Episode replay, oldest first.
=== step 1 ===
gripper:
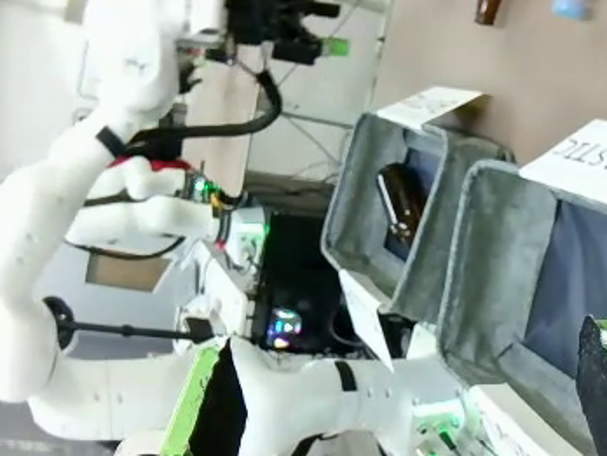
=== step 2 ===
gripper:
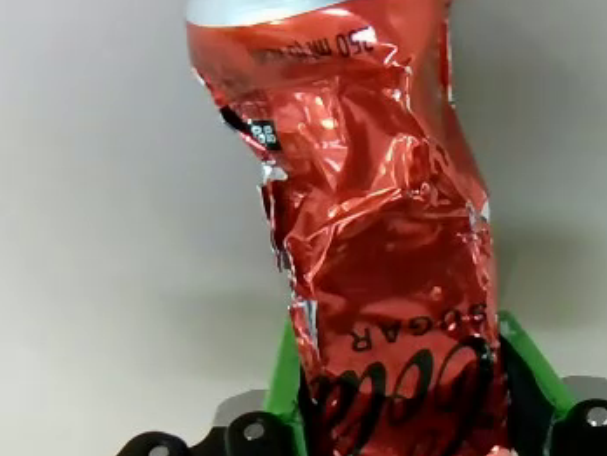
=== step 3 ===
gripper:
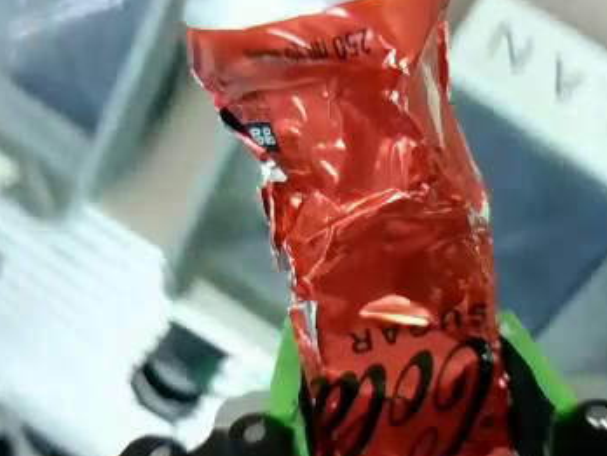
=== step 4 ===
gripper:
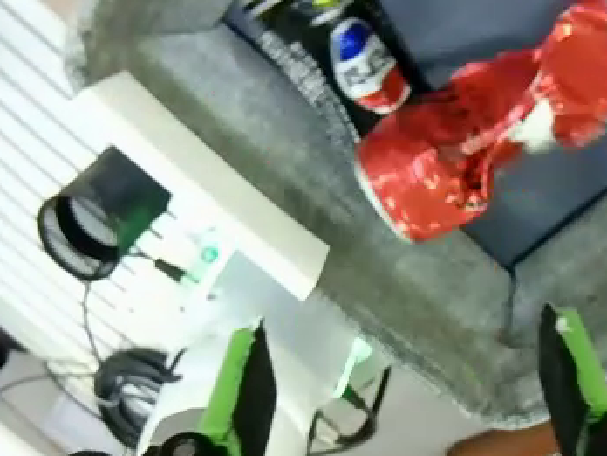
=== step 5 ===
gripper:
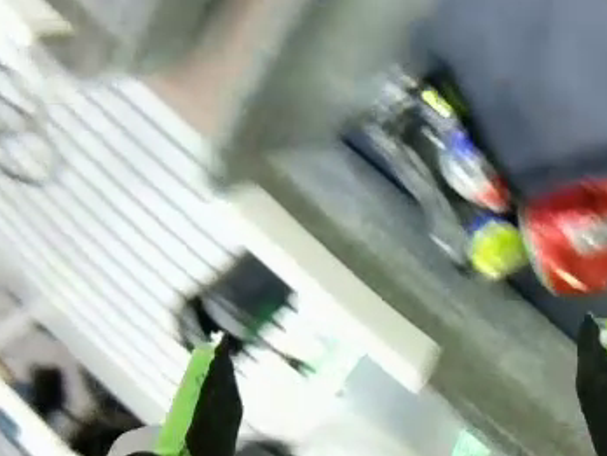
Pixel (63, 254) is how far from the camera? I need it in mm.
758 mm.
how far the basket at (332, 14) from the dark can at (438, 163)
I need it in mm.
93 mm.
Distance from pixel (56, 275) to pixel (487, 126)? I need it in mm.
619 mm.
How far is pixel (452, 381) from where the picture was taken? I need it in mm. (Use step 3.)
114 mm.
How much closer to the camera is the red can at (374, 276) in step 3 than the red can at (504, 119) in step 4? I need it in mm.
132 mm.
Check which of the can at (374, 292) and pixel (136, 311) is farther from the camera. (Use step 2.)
Pixel (136, 311).
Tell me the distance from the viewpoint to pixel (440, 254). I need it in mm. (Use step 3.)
111 mm.
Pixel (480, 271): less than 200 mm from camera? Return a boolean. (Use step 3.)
True
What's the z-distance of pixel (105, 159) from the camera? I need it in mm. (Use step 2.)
149 mm.
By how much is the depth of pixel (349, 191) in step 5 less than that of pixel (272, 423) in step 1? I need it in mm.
466 mm.
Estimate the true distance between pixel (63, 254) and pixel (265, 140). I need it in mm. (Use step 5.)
501 mm.
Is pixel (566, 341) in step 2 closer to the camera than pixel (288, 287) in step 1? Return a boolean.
True
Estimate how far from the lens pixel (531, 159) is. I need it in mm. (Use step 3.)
398 mm.
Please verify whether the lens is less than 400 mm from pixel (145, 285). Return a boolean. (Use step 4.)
False
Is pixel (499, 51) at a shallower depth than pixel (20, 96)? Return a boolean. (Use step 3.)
True
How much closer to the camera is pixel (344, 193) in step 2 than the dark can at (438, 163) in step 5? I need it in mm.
211 mm.
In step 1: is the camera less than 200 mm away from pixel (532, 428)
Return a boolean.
False
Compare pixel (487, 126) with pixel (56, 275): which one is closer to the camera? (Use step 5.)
Pixel (487, 126).
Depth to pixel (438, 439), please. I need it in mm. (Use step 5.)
495 mm.
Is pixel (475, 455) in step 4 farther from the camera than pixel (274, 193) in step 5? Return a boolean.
True
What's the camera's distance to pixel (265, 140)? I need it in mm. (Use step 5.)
349 mm.
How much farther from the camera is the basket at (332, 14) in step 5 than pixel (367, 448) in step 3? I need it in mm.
190 mm.
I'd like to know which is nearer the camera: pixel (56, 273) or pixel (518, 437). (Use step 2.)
Pixel (518, 437).
